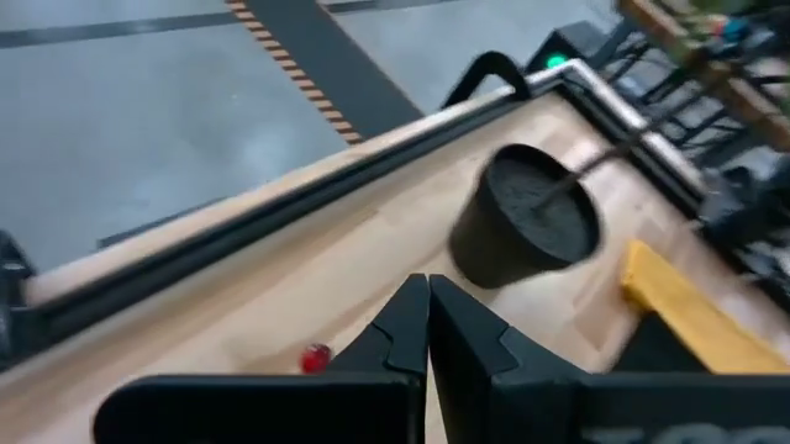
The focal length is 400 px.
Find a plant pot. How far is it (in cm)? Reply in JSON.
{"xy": [514, 242], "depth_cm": 31.6}
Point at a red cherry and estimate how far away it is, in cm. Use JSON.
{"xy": [316, 355], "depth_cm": 27.8}
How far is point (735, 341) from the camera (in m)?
0.500
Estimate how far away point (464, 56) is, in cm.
245.1
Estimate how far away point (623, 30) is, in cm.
144.6
